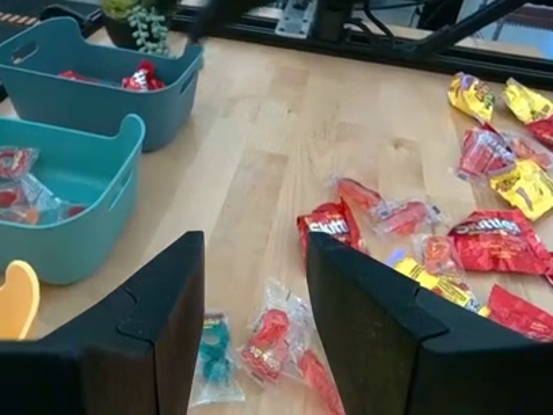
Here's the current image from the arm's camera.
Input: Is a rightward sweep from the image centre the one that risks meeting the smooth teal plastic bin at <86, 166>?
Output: No
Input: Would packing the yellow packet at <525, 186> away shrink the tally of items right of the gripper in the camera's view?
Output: Yes
